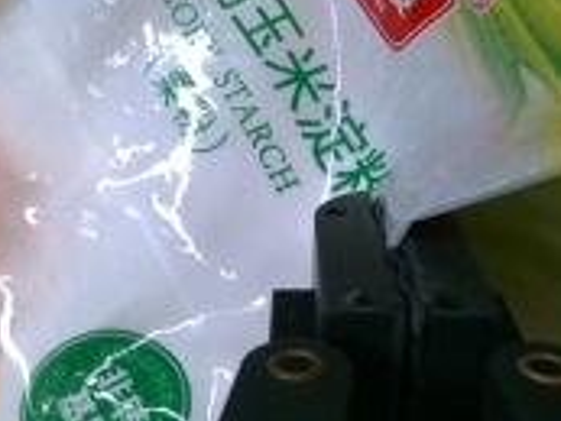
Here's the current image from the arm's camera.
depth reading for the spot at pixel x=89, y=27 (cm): 14.1
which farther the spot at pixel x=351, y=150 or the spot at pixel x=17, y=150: spot at pixel x=17, y=150
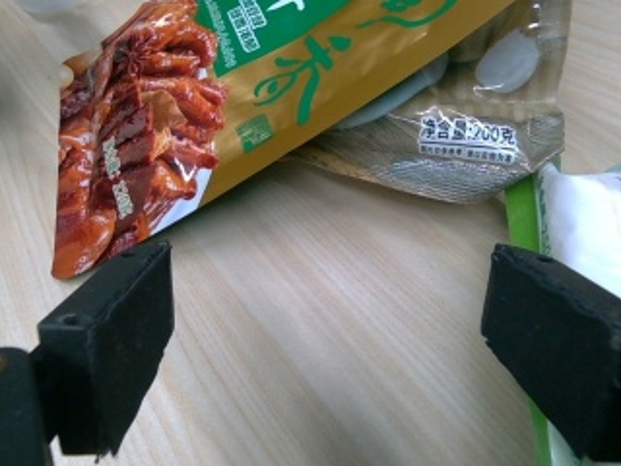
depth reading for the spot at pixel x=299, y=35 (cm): 17.8
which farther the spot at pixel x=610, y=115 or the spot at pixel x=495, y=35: spot at pixel x=610, y=115
